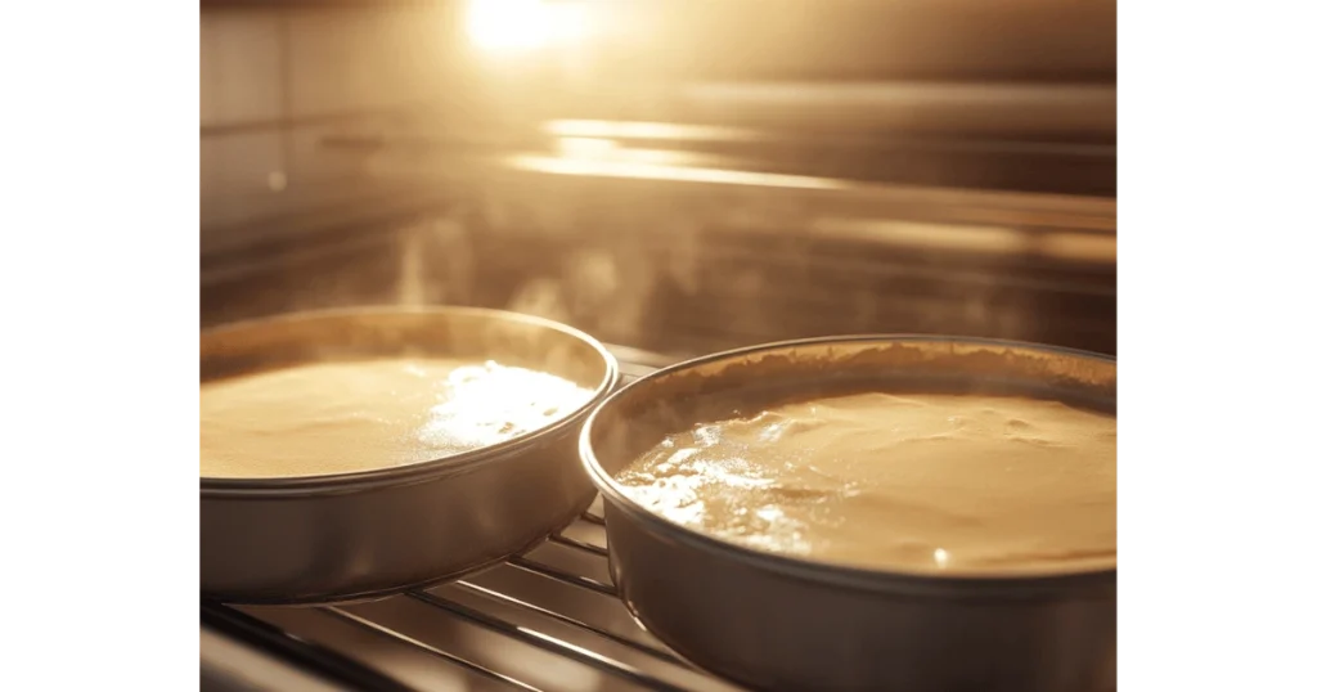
Q1. How far off is the round cake pan at (405, 497) from whoever took this picture?
A1. 0.690 m

